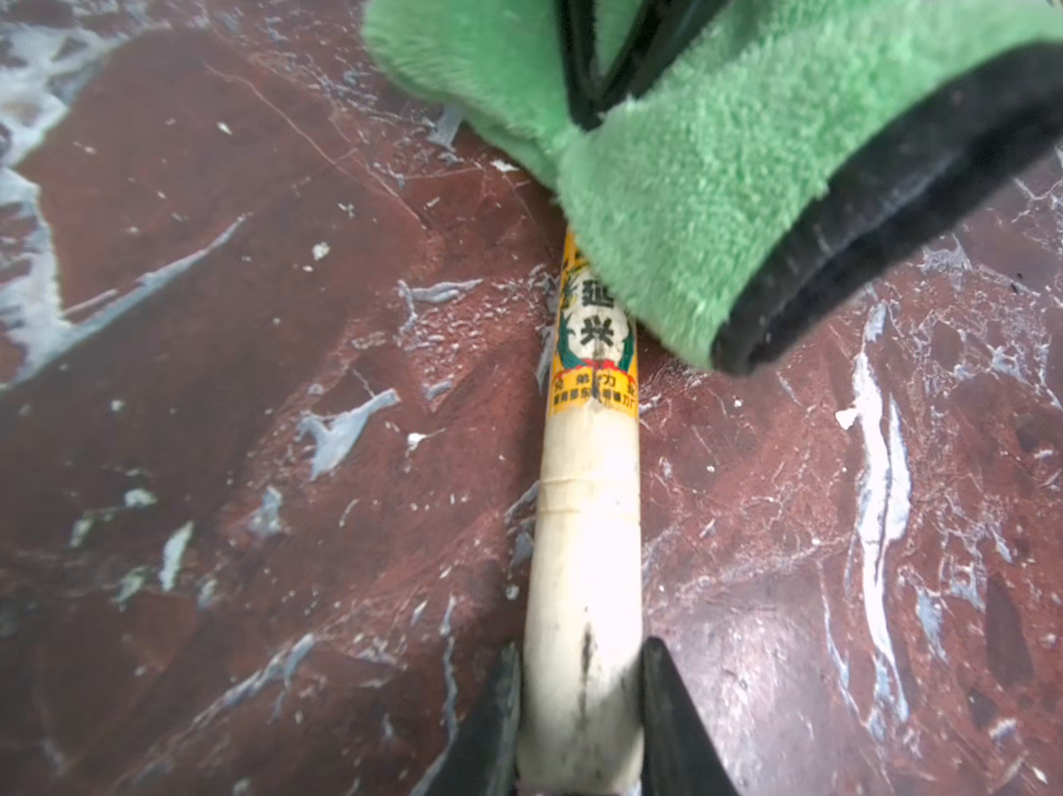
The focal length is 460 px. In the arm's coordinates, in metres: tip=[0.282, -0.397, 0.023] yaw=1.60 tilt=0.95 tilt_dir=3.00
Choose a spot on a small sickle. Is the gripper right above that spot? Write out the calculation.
Small sickle: at (583, 528)
Going straight down, the gripper lands at: (581, 656)
Gap right in the picture: about -0.002 m
Gap up in the picture: about 0.022 m
Picture right, in the arm's axes = (cos(yaw), sin(yaw)) = (cos(1.60), sin(1.60)) = (-0.029, 1.000)
Picture up, in the arm's axes = (-sin(yaw), cos(yaw)) = (-1.000, -0.029)
Move = gap right * picture right + gap up * picture up = -0.002 * (-0.029, 1.000) + 0.022 * (-1.000, -0.029) = (-0.022, -0.003) m
Goal = tip + move = (0.282, -0.397) + (-0.022, -0.003) = (0.260, -0.400) m
Distance to move = sqrt((-0.022)^2 + (-0.003)^2) = 0.022 m
Lined up (within 0.02 m)? 0.022 >= 0.02, so no
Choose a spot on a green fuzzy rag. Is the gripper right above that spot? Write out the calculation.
Green fuzzy rag: at (742, 203)
Going straight down, the gripper lands at: (581, 656)
Gap right in the picture: about 0.019 m
Gap up in the picture: about 0.070 m
Picture right, in the arm's axes = (cos(yaw), sin(yaw)) = (cos(1.60), sin(1.60)) = (-0.029, 1.000)
Picture up, in the arm's axes = (-sin(yaw), cos(yaw)) = (-1.000, -0.029)
Move = gap right * picture right + gap up * picture up = 0.019 * (-0.029, 1.000) + 0.070 * (-1.000, -0.029) = (-0.071, 0.017) m
Goal = tip + move = (0.282, -0.397) + (-0.071, 0.017) = (0.211, -0.380) m
Distance to move = sqrt((-0.071)^2 + 0.017^2) = 0.073 m
Lined up (within 0.02 m)? 0.073 >= 0.02, so no
